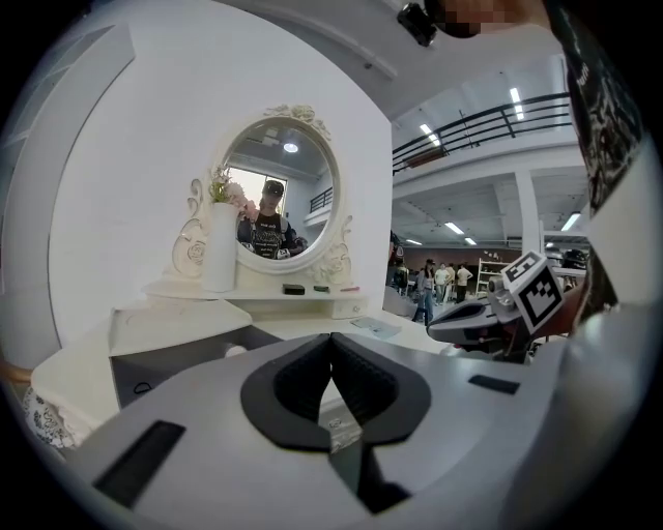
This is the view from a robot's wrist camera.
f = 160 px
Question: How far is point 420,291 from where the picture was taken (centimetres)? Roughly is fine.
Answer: 328 centimetres

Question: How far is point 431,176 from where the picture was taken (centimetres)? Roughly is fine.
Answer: 233 centimetres

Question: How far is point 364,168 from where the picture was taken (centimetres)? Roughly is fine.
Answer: 72 centimetres

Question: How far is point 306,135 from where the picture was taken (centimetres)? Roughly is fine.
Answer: 57 centimetres

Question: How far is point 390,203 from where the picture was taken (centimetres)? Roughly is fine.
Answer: 87 centimetres

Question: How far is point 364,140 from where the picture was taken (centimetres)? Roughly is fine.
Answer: 72 centimetres

